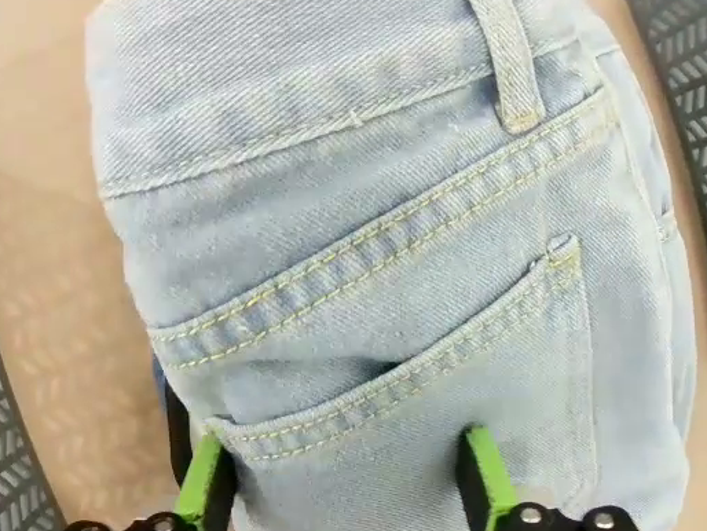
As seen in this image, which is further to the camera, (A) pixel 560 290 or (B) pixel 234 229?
(A) pixel 560 290

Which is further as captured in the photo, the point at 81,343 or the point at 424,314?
the point at 81,343

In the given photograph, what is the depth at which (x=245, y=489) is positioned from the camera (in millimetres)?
124

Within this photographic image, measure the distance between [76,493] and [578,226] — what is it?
0.290 m

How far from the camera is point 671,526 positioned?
0.526ft

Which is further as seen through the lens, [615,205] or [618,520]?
[615,205]

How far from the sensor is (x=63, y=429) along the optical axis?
23.9 cm

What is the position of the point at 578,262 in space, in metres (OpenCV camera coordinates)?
(0.063, -0.001, 0.130)

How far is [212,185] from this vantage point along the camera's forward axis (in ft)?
0.310

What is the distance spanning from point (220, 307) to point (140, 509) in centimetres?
21.4

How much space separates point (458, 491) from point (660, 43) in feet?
0.945

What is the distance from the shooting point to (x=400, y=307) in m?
0.110

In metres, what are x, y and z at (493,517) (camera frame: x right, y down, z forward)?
(0.032, 0.056, 0.098)

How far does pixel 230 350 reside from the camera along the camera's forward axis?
0.342ft

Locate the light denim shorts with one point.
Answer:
(374, 233)

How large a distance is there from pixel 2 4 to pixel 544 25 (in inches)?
12.43

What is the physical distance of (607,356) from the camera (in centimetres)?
13.7

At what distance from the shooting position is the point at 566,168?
0.395 ft
